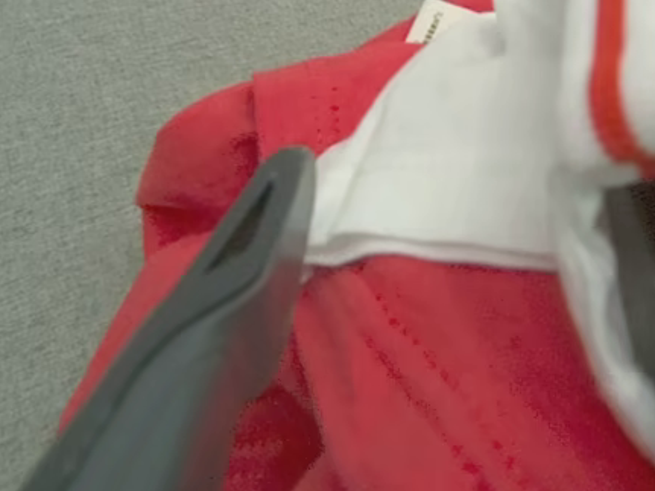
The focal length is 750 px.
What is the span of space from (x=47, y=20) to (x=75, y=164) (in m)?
0.077

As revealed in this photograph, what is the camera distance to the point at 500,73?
0.377 ft

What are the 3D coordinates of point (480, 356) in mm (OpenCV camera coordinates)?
(20, 14, 96)

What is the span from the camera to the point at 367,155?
4.78 inches

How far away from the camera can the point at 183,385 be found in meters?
0.077

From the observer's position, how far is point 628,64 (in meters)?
0.076

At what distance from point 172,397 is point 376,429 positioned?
2.8cm

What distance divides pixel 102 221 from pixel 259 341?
0.427 ft

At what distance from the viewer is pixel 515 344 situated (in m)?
0.096

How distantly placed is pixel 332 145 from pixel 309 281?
0.108 feet

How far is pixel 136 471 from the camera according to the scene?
7.1 cm

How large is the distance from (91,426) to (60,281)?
0.132 metres

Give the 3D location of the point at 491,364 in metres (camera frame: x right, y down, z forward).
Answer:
(0.021, 0.015, 0.095)

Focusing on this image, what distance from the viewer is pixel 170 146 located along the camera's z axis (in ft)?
0.527

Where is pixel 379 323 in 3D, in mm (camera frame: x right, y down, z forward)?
(7, 10, 102)

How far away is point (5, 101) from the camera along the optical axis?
24.2 centimetres

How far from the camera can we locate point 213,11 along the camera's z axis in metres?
0.269

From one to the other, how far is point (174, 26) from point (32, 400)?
0.449 feet
